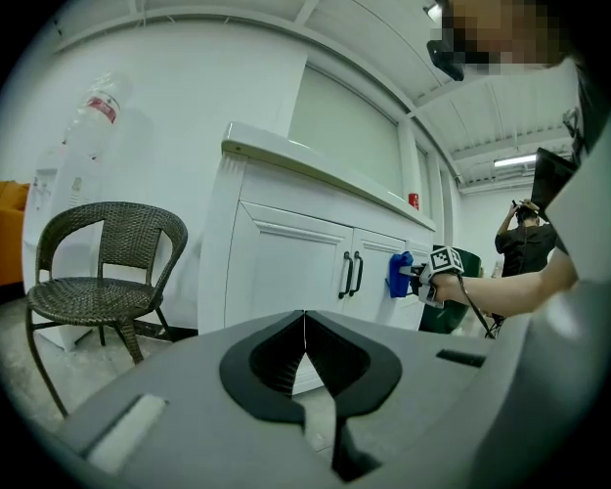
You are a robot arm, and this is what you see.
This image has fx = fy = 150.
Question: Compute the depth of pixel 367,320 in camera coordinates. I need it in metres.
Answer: About 0.438m

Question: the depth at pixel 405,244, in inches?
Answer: About 20.7in

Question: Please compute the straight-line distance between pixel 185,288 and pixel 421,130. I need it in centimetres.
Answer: About 356.7cm

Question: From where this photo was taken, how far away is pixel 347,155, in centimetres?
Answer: About 120.5cm

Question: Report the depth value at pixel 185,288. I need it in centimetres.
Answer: About 60.9cm

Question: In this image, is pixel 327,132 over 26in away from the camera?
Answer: Yep

